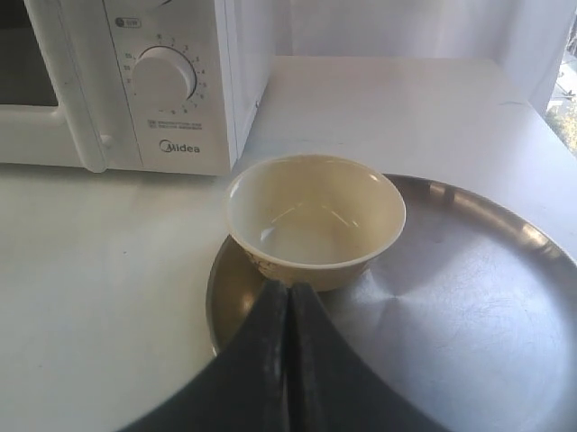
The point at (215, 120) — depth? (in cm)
38.1 cm
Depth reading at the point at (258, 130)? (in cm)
52.8 cm
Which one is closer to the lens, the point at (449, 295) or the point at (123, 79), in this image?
the point at (449, 295)
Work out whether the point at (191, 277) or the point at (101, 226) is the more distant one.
the point at (101, 226)
